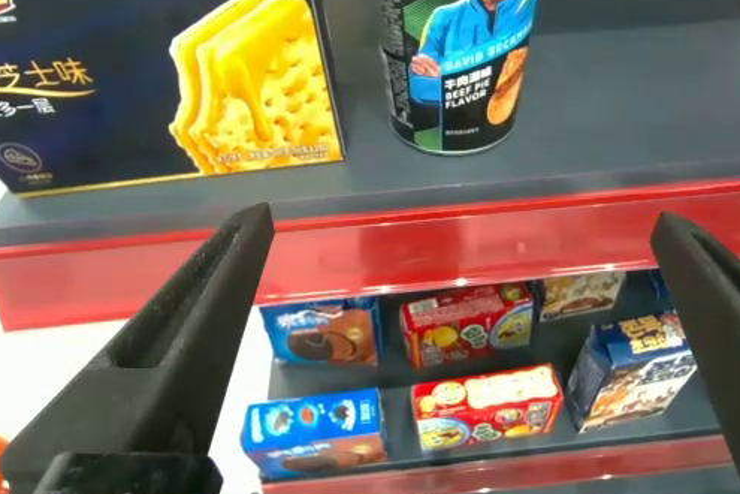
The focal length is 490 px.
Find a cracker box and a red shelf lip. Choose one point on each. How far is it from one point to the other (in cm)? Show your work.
Cracker box: at (480, 409), depth ≈ 46.6 cm
Red shelf lip: at (660, 457), depth ≈ 52.7 cm
Gap across the image ≈ 21.6 cm
Depth gap = 52.7 − 46.6 = 6.1 cm
Straight-line distance = √(gap across the image² + depth gap²) = √(21.6² + 6.1²) = 22.4 cm
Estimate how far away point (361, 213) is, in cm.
22.6
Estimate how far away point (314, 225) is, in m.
0.219
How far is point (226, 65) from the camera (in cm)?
19.7
